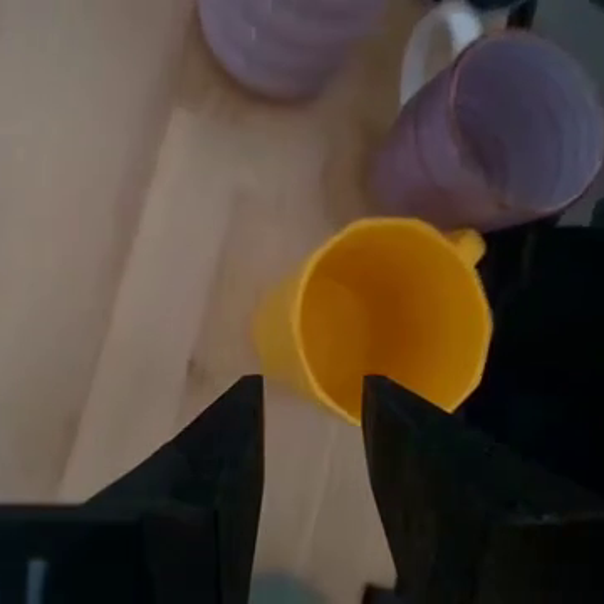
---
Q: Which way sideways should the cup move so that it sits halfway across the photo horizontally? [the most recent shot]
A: Left
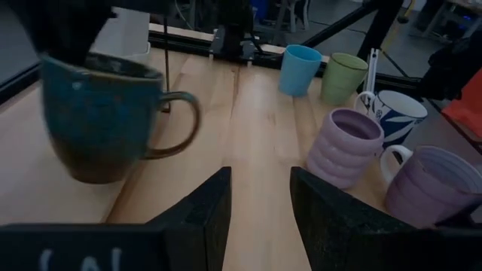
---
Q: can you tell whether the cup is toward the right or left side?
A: Left
